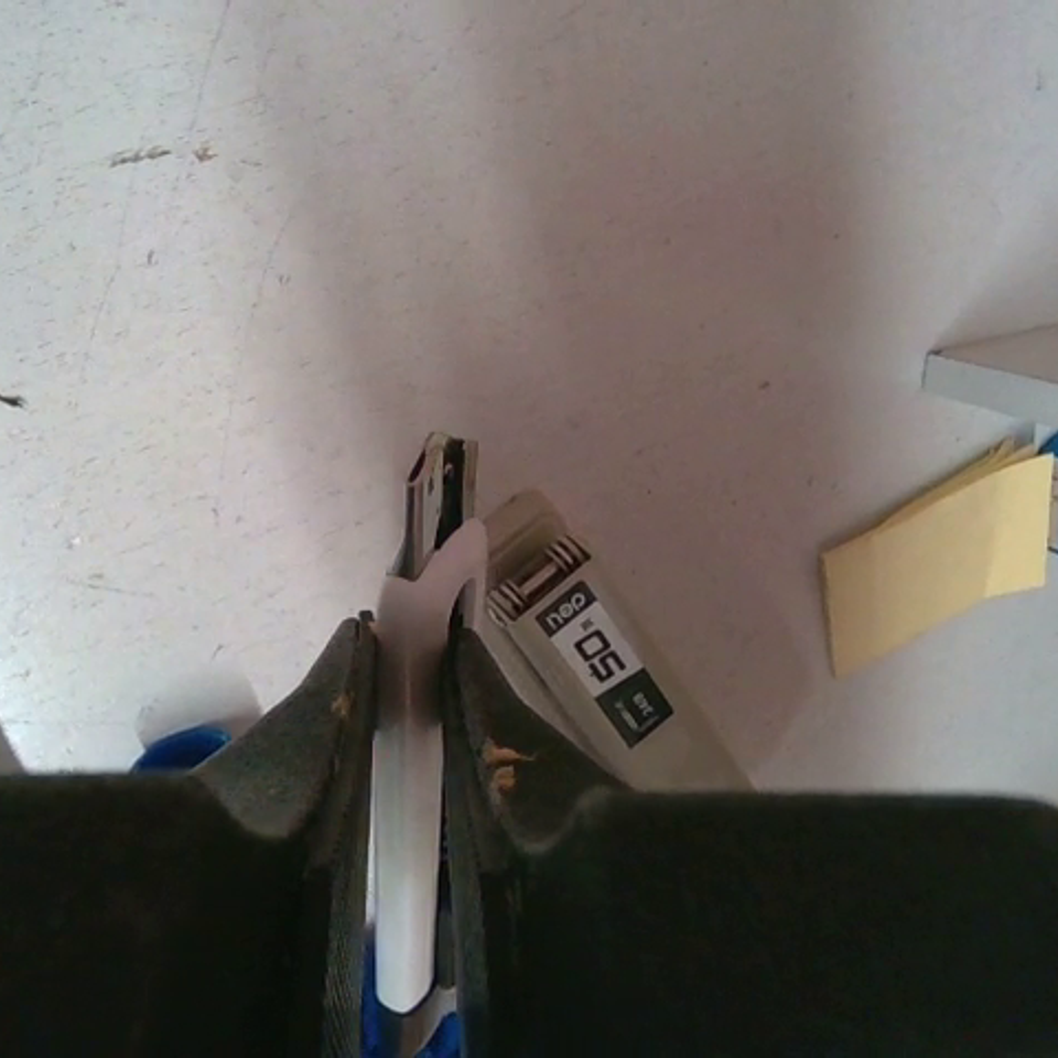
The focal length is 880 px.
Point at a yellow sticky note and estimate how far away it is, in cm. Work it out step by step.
Pixel: (966, 545)
Opposite edges: (827, 603), (1048, 503)
Apparent size = √((1048 - 827)² + (603 - 503)²) = 243 px
Physical size ≈ 7.4 cm
Depth = focal length · physical size / apparent size = 880 · 7.4 / 243 = 26.8 cm
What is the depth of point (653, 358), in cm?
20.7
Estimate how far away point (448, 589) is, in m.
0.136
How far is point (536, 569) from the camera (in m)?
0.190
